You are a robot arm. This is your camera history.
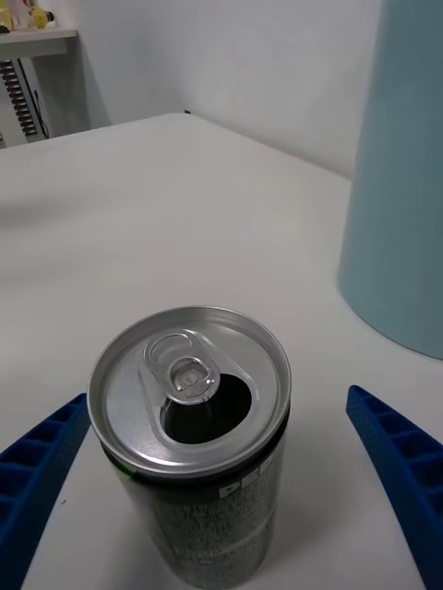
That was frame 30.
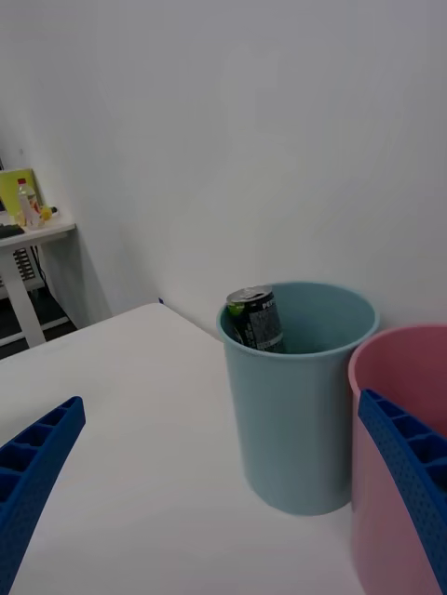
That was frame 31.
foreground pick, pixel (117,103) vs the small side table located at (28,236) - Pixel (117,103).
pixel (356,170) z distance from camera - 394 mm.
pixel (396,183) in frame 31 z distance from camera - 363 mm.
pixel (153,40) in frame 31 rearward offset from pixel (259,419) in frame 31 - 263 mm.
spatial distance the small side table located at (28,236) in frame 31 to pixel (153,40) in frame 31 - 1060 mm.
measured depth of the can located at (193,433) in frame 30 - 87 mm.
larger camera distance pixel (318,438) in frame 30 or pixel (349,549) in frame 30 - Pixel (318,438) in frame 30.
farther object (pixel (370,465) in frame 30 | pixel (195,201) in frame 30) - Pixel (195,201) in frame 30.
